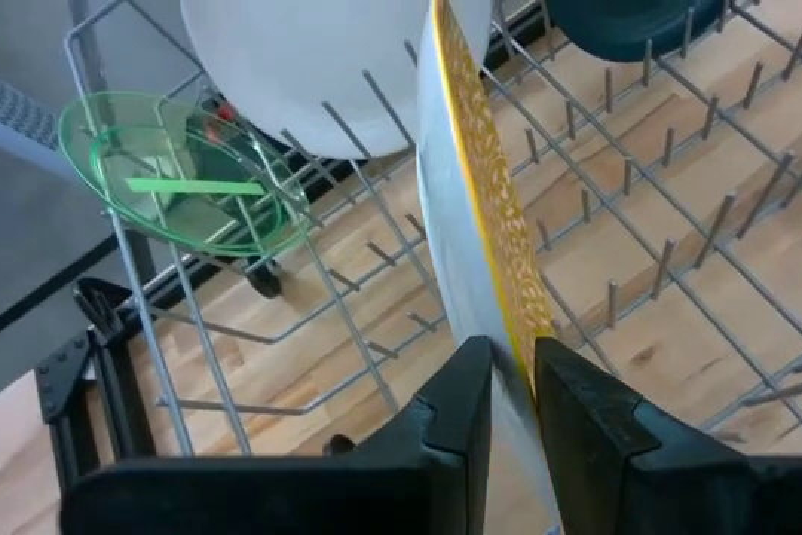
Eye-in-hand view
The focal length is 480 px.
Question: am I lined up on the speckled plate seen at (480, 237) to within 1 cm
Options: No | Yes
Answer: No

